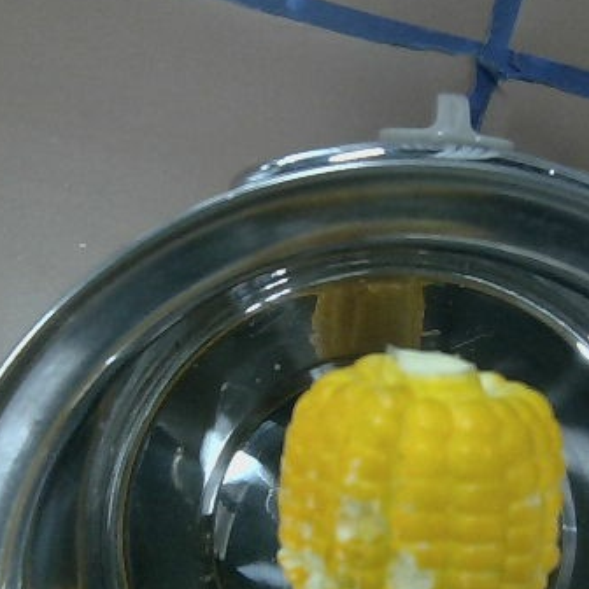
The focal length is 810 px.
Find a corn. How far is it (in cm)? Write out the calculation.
Location: (419, 493)
Opposite edges: (284, 568), (543, 585)
Size in pixels = √((543 - 284)² + (585 - 568)²) = 260 px
Physical size ≈ 4.7 cm
Distance from the camera = focal length × physical size / size in pixels = 810 × 4.7 / 260 = 14.6 cm
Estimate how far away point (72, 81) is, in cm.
30.9
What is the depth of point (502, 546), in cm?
13.7
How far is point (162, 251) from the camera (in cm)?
18.5
